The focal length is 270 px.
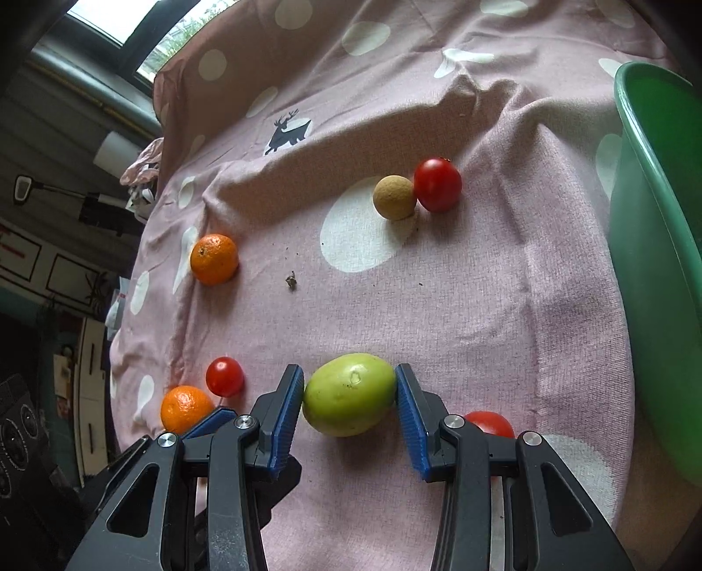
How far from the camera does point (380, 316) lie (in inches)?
5.53

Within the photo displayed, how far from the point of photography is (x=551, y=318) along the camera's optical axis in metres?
0.083

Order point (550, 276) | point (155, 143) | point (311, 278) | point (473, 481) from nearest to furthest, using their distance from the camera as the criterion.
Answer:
point (473, 481) < point (550, 276) < point (311, 278) < point (155, 143)

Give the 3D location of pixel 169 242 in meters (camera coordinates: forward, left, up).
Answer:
(0.303, 0.245, 0.080)

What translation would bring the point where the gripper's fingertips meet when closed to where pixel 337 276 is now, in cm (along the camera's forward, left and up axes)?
(3.3, 0.9, 5.2)

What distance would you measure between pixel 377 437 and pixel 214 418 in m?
0.086

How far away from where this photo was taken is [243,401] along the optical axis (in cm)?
16.9

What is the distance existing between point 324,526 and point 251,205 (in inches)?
9.42

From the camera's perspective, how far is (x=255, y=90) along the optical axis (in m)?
0.338

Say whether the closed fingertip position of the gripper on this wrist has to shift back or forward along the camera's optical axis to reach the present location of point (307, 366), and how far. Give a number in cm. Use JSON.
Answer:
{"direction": "forward", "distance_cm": 2.3}

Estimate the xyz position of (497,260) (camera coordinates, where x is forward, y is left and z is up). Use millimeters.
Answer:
(115, -70, 20)

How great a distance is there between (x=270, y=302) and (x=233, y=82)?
1.469ft

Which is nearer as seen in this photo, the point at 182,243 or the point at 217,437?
the point at 217,437

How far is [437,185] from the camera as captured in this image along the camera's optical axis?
0.409 feet

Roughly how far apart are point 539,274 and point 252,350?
0.577 ft

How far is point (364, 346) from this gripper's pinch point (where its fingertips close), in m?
0.017

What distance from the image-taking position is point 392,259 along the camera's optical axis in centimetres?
14.7

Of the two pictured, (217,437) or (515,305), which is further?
(515,305)

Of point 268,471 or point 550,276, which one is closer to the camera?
point 268,471

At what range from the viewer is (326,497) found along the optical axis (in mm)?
119

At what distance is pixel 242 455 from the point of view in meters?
0.064

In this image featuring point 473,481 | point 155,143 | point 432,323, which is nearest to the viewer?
point 473,481

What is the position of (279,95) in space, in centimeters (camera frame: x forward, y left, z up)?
(30.3, 10.3, 30.2)

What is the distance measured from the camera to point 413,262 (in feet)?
0.462

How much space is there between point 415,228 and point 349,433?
0.366 feet

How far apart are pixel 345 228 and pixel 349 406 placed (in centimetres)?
11.4

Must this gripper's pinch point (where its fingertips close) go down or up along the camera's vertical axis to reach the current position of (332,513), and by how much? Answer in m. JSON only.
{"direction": "down", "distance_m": 0.078}
